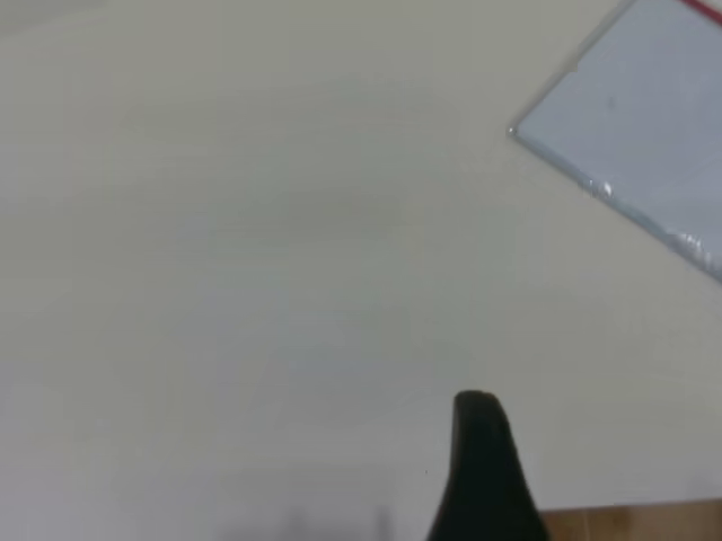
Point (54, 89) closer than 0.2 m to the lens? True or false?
False.
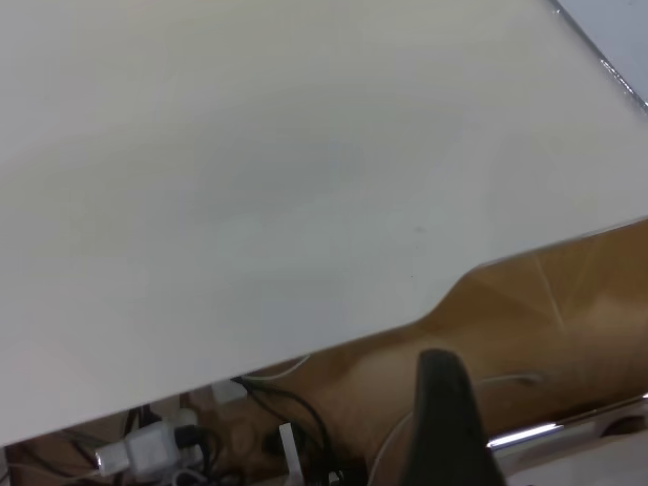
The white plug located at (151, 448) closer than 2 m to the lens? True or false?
True.
